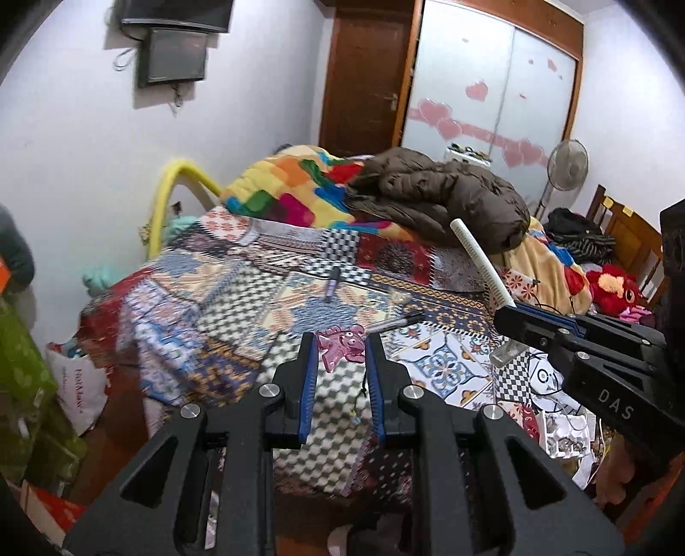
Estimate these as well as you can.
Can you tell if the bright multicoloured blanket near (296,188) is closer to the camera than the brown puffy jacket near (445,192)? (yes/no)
no
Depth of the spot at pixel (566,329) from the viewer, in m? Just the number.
0.098
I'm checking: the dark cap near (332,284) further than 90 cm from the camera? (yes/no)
no
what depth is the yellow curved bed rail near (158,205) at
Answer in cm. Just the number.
102.5
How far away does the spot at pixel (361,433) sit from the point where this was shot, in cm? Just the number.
35.4
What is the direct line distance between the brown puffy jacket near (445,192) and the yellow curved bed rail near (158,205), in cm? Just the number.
124.4
